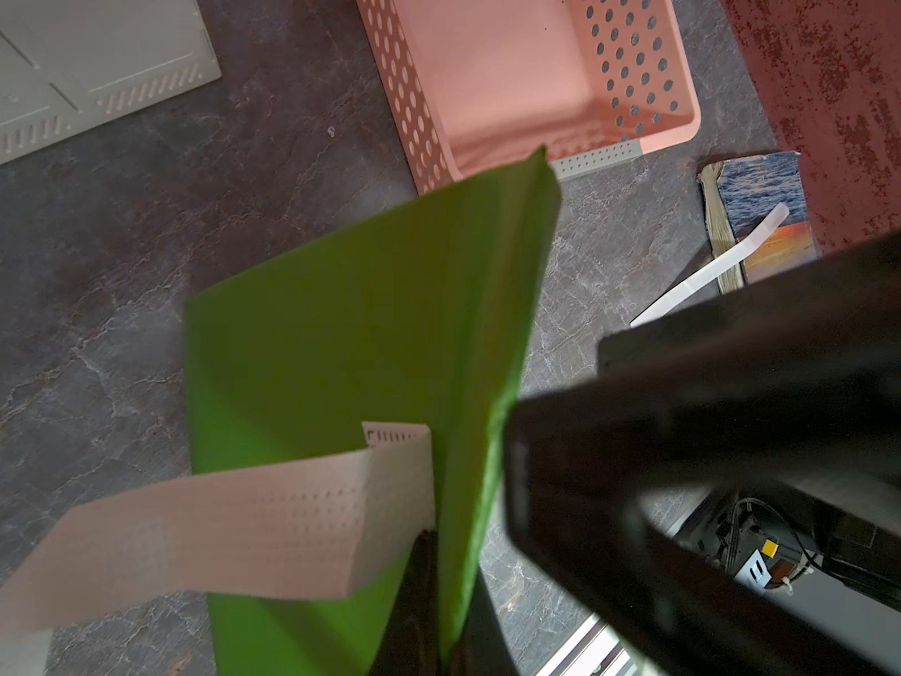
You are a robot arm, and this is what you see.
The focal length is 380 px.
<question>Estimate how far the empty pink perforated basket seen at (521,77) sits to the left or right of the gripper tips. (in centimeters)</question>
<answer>right 6.8</answer>
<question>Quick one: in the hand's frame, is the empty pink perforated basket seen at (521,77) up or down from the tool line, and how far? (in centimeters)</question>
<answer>up 12.6</answer>
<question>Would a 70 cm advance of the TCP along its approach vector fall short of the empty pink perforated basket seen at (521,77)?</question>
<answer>Nope.</answer>
